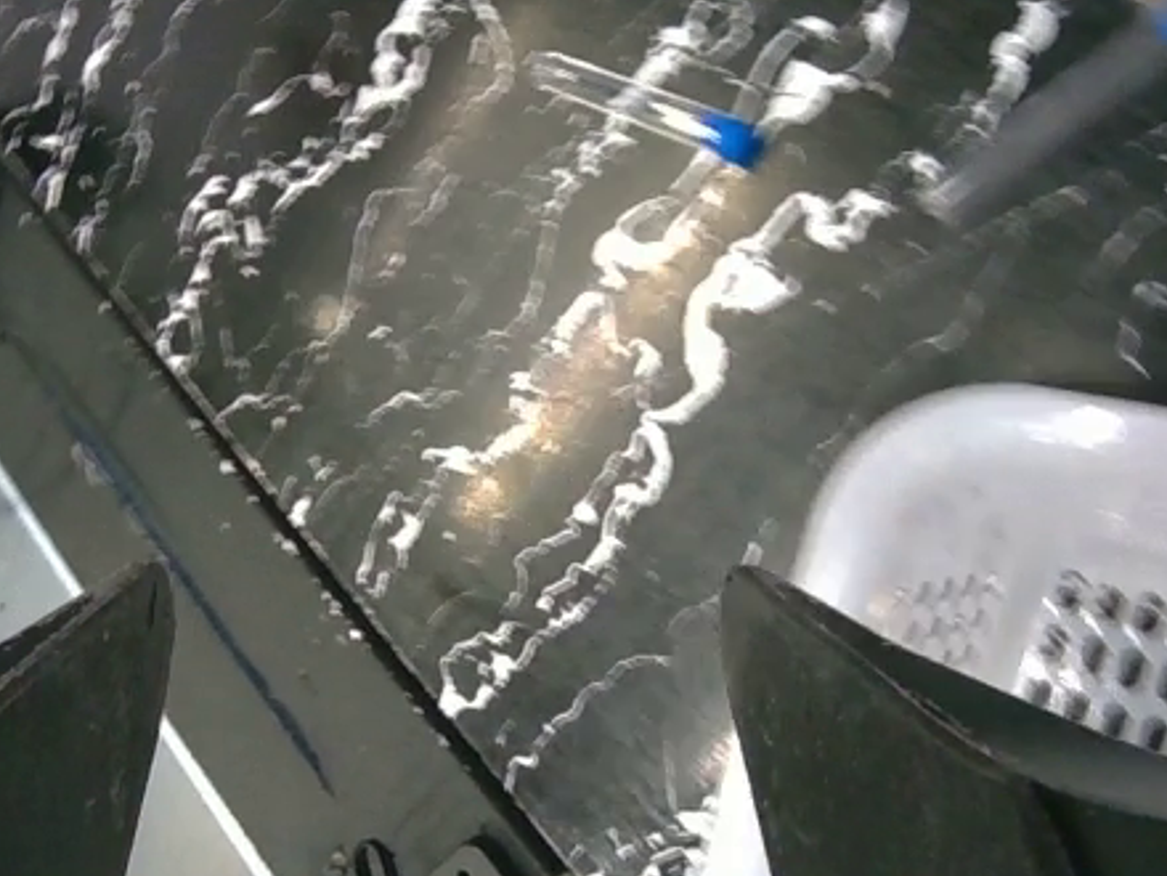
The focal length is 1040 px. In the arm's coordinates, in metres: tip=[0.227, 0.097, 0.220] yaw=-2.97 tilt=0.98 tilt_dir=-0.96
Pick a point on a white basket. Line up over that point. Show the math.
White basket: pixel (1086, 550)
Spot straight below the gripper: (812, 503)
Error right in the picture ~ 0.075 m
Error up in the picture ~ -0.010 m
Picture right, in the arm's axes = (cos(yaw), sin(yaw)) = (cos(-2.97), sin(-2.97)) = (-0.985, -0.171)
Picture up, in the arm's axes = (-sin(yaw), cos(yaw)) = (0.171, -0.985)
Move = error right * picture right + error up * picture up = 0.075 * (-0.985, -0.171) + (-0.010) * (0.171, -0.985) = (-0.076, -0.003) m
Goal = tip + move = (0.227, 0.097) + (-0.076, -0.003) = (0.151, 0.094) m
Distance to move = sqrt((-0.076)**2 + (-0.003)**2) = 0.076 m
Lined up before moving (within 0.02 m)? 0.076 >= 0.02, so no
